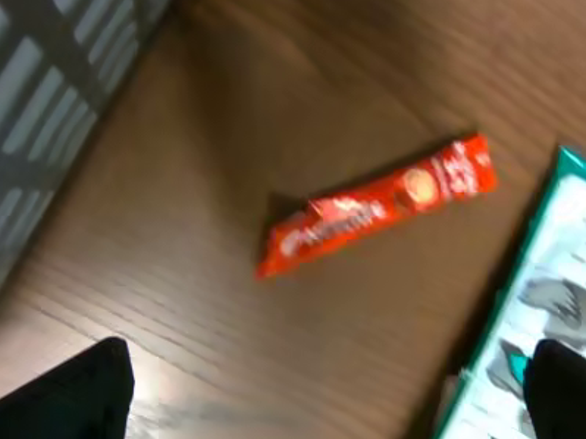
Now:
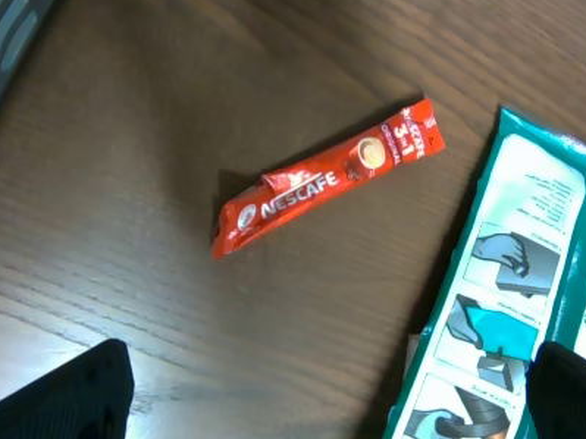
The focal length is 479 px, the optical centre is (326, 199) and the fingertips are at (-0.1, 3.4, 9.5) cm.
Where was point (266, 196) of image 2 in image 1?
[312, 222]
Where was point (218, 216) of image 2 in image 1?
[263, 239]
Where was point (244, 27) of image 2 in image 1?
[301, 52]
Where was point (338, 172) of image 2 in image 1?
[385, 203]
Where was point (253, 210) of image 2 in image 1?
[298, 236]
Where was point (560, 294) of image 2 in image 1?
out of view
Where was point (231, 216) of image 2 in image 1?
[275, 240]
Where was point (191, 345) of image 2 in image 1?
[225, 365]
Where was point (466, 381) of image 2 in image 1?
[505, 433]
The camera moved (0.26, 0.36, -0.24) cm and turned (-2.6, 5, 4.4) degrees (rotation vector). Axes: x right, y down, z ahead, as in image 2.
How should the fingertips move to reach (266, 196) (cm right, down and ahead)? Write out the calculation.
In image 1: (312, 222)
Lens distortion: small
Corrected for the turn = (312, 222) rotated by (2.6, -5, -4.4) degrees = (271, 203)
Shift in y = 203 − 196 = 7 px, too small to triangulate
Estimated depth ≈ 25.8 cm
Right of the camera = (x − centre x) × depth / focal length = (266 − 326) × 25.8 / 479 = -3.2 cm
Down from the camera = (y − centre y) × depth / focal length = (196 − 199) × 25.8 / 479 = -0.2 cm
From the fingertips = (right, down, depth) − fingertips = (-3.2, -0.2, 25.8) − (-0.1, 3.4, 9.5) = (-3.1, -3.6, 16.3) cm
Would the fingertips close on that exact spot? no
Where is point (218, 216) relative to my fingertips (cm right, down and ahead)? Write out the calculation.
In image 1: (263, 239)
Lens distortion: small
Corrected for the turn = (263, 239) rotated by (2.6, -5, -4.4) degrees = (223, 224)
Shift in y = 224 − 216 = 8 px, too small to triangulate
Estimated depth ≈ 26.3 cm
Right of the camera = (x − centre x) × depth / focal length = (218 − 326) × 26.3 / 479 = -5.9 cm
Down from the camera = (y − centre y) × depth / focal length = (216 − 199) × 26.3 / 479 = 0.9 cm
From the fingertips = (right, down, depth) − fingertips = (-5.9, 0.9, 26.3) − (-0.1, 3.4, 9.5) = (-5.8, -2.5, 16.8) cm
Would the fingertips close on that exact spot? no
